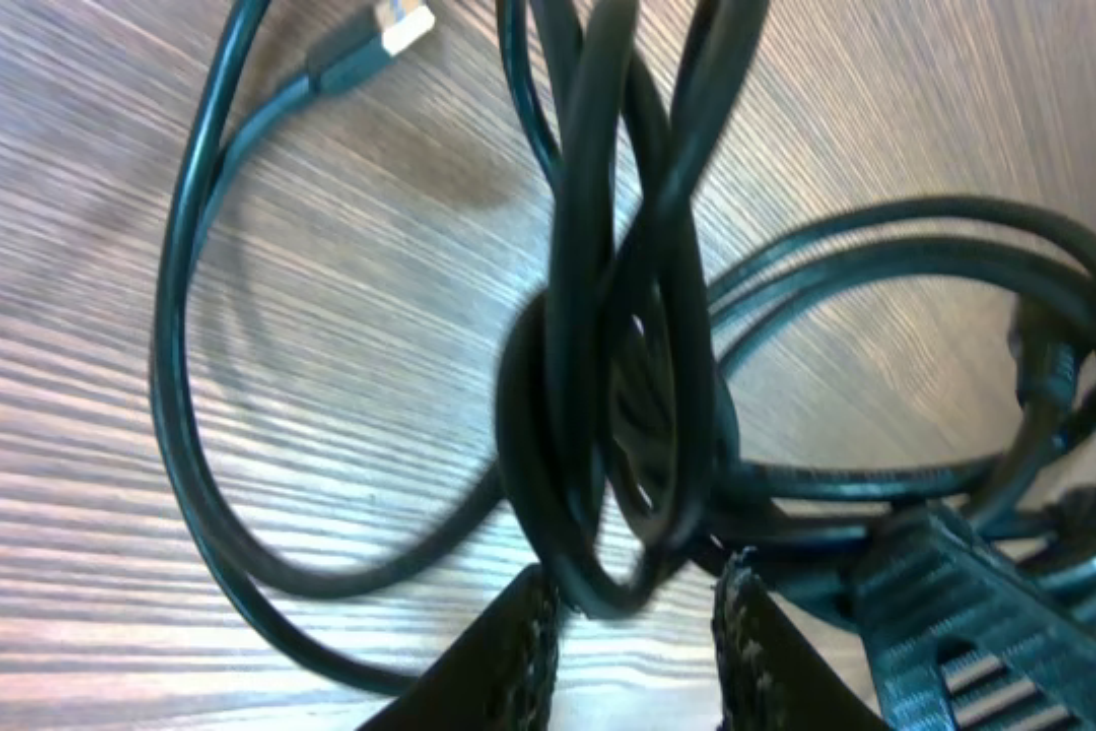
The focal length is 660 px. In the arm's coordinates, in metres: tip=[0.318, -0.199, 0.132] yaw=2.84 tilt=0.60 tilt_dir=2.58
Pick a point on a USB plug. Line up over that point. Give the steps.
USB plug: at (358, 49)
Going straight down, the gripper lands at: (373, 245)
Offset right in the image ≈ 0.005 m (measured parallel to the ground, though from here the point appears left of the landing spot)
Offset up in the image ≈ 0.054 m
Image right, in the arm's axes = (cos(yaw), sin(yaw)) = (cos(2.84), sin(2.84)) = (-0.955, 0.297)
Image up, in the arm's axes = (-sin(yaw), cos(yaw)) = (-0.297, -0.955)
Move = offset right * image right + offset up * image up = 0.005 * (-0.955, 0.297) + 0.054 * (-0.297, -0.955) = (-0.021, -0.050) m
New position = tip + move = (0.318, -0.199) + (-0.021, -0.050) = (0.297, -0.249) m
Length of the move = sqrt((-0.021)^2 + (-0.050)^2) = 0.054 m
Lined up to begin with (within 0.02 m)? 0.054 >= 0.02, so no
